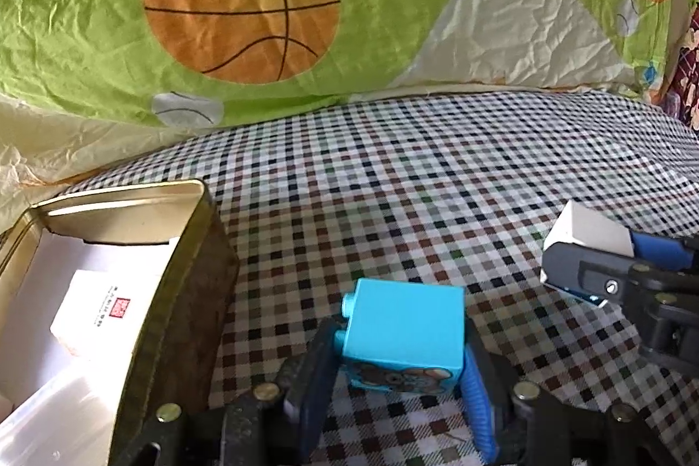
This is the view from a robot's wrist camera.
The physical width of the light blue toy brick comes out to 4 cm.
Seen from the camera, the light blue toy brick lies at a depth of 10 cm.
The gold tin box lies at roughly 10 cm from the camera.
